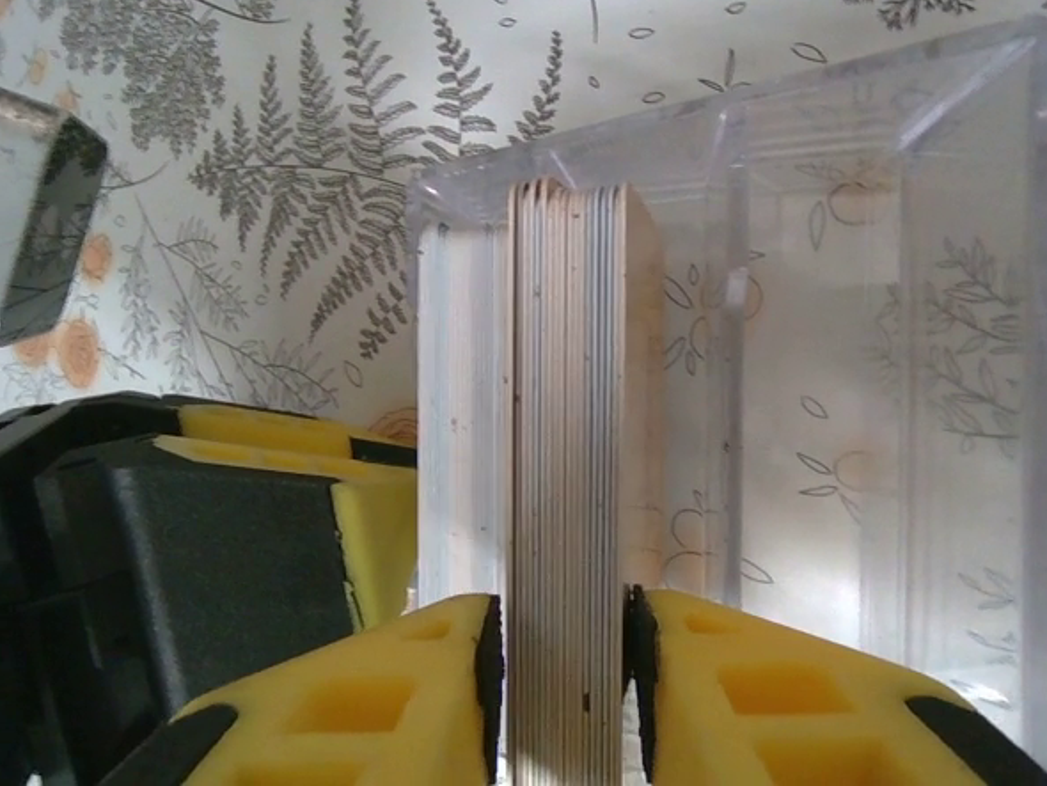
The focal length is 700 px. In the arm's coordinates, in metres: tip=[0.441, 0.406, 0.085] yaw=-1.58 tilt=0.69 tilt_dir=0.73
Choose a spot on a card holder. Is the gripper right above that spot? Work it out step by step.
Card holder: pixel (907, 378)
Where the gripper would land: (565, 623)
Error right in the image ≈ 0.040 m
Error up in the image ≈ 0.032 m
Image right, in the arm's axes = (cos(yaw), sin(yaw)) = (cos(-1.58), sin(-1.58)) = (-0.009, -1.000)
Image up, in the arm's axes = (-sin(yaw), cos(yaw)) = (1.000, -0.009)
Move = error right × image right + error up × image up = 0.040 × (-0.009, -1.000) + 0.032 × (1.000, -0.009) = (0.032, -0.040) m
Target = tip + move = (0.441, 0.406) + (0.032, -0.040) = (0.473, 0.366) m
Distance to move = √(0.032² + (-0.040)²) = 0.051 m
Lined up (within 0.02 m)? 0.051 ≥ 0.02, so no
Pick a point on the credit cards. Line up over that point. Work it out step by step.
Credit cards: pixel (566, 432)
Where the gripper would land: (565, 623)
Error right in the image ≈ 0.002 m
Error up in the image ≈ 0.026 m
Image right, in the arm's axes = (cos(yaw), sin(yaw)) = (cos(-1.58), sin(-1.58)) = (-0.009, -1.000)
Image up, in the arm's axes = (-sin(yaw), cos(yaw)) = (1.000, -0.009)
Move = error right × image right + error up × image up = 0.002 × (-0.009, -1.000) + 0.026 × (1.000, -0.009) = (0.026, -0.002) m
Target = tip + move = (0.441, 0.406) + (0.026, -0.002) = (0.467, 0.404) m
Distance to move = √(0.026² + (-0.002)²) = 0.026 m
Already lined up (within 0.02 m)? 0.026 ≥ 0.02, so no
